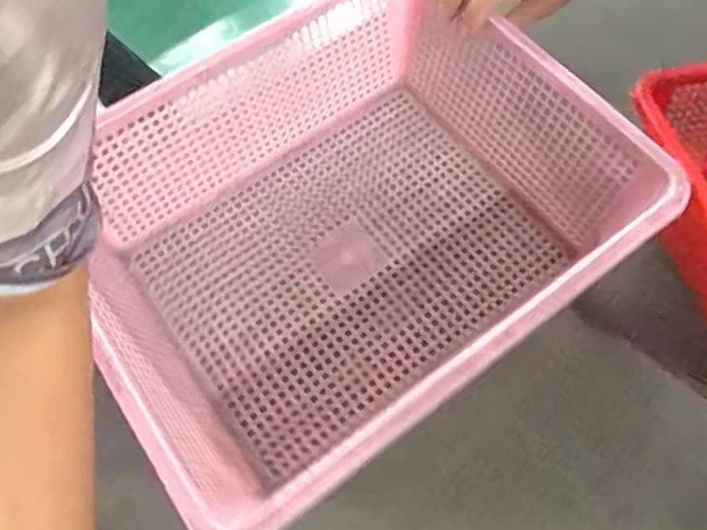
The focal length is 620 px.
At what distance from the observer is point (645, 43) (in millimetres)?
781

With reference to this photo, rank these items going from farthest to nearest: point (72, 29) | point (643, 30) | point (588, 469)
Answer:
1. point (643, 30)
2. point (588, 469)
3. point (72, 29)

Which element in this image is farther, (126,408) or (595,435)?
(595,435)

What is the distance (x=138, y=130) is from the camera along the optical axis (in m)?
0.470

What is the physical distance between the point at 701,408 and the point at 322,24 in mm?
423

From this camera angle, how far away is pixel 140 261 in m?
0.538

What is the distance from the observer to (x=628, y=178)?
1.475 feet

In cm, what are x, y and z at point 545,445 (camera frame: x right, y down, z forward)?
(14.5, 13.5, 47.9)

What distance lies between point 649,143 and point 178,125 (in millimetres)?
351

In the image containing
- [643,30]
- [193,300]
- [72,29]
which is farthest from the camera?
[643,30]

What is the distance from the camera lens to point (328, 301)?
1.705ft

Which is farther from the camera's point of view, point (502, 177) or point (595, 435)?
point (502, 177)

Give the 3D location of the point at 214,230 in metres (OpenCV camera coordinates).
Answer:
(-0.123, -0.032, 0.549)

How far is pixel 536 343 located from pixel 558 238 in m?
0.096

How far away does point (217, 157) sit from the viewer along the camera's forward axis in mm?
541

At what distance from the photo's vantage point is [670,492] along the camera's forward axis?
461 mm

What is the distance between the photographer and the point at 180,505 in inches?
13.40

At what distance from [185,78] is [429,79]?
0.768 ft

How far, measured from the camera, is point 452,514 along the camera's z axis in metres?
0.462

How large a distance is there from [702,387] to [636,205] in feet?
0.493

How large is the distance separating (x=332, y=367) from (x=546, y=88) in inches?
10.72

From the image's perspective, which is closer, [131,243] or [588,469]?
[588,469]

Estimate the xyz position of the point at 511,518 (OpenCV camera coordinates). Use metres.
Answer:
(0.113, 0.181, 0.460)
